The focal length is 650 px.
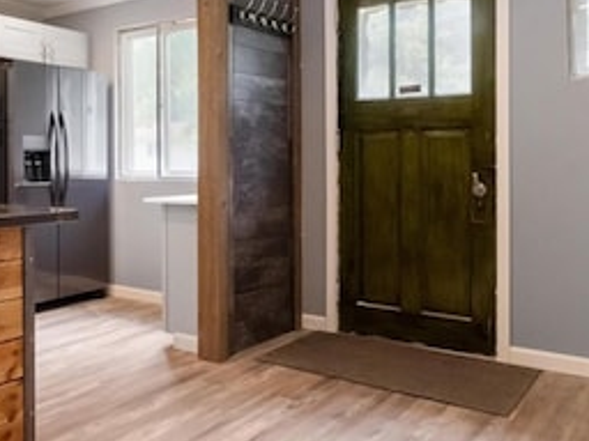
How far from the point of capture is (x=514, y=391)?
3.58m

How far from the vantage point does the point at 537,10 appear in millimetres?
3813

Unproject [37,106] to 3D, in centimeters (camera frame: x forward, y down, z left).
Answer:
(453, -85, 191)

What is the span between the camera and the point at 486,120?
13.1 ft

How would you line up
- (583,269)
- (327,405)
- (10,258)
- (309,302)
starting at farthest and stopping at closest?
(309,302) > (583,269) > (327,405) > (10,258)

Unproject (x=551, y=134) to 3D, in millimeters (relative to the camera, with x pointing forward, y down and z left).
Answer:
(3854, -478, -1291)

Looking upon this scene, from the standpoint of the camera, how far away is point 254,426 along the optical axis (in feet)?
9.58

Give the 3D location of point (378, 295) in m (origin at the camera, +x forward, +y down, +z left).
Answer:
(4.37, 0.45, -0.47)

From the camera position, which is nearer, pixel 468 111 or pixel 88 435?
pixel 88 435

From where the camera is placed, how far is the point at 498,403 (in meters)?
3.40

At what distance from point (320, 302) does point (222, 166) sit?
1.32 m

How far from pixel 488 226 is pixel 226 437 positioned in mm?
2032

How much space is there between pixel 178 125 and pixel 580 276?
2802 mm

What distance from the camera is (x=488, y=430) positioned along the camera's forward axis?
3.10m

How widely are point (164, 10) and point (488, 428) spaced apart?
3606mm

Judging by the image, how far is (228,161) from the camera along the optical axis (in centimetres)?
368

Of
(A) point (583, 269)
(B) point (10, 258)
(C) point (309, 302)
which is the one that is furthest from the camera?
(C) point (309, 302)

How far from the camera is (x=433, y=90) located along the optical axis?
13.5 feet

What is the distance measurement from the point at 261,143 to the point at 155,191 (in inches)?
55.9

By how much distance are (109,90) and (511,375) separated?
11.4ft

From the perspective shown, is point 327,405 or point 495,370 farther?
point 495,370

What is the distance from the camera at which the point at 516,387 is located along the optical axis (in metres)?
3.65

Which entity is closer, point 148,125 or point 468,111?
point 468,111
